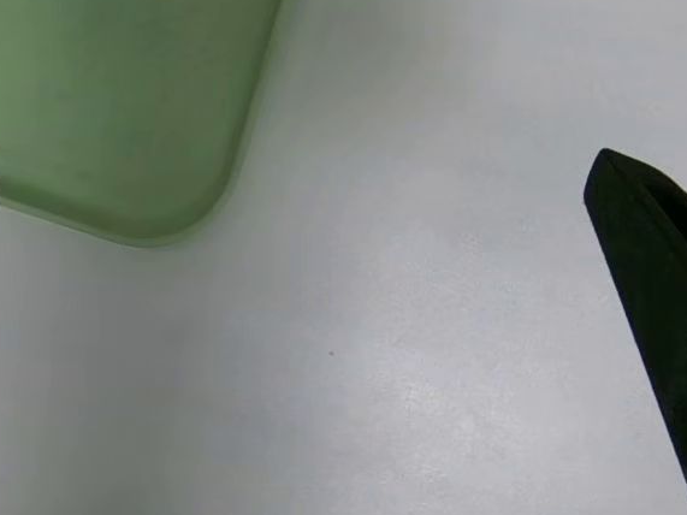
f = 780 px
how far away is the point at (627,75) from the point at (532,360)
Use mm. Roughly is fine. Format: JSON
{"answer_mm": 99}
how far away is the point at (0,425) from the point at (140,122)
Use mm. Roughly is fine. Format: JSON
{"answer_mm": 127}
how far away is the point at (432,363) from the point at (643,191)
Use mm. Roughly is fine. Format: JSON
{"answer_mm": 180}
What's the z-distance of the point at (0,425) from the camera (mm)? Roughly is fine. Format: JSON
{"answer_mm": 283}
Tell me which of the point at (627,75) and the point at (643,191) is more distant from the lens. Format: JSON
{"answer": "point at (627,75)"}
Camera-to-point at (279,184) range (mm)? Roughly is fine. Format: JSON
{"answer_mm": 269}
